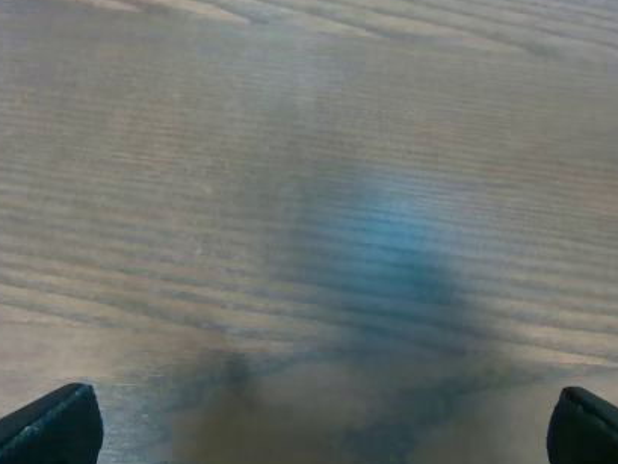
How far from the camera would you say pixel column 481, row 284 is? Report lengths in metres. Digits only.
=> 0.205
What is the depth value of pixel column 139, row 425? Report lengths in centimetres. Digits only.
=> 16.9
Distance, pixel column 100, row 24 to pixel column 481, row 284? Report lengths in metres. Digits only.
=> 0.237
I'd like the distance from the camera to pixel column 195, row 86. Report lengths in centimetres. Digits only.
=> 24.9
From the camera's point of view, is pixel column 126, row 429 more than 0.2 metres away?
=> no
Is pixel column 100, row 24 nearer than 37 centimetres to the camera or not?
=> yes
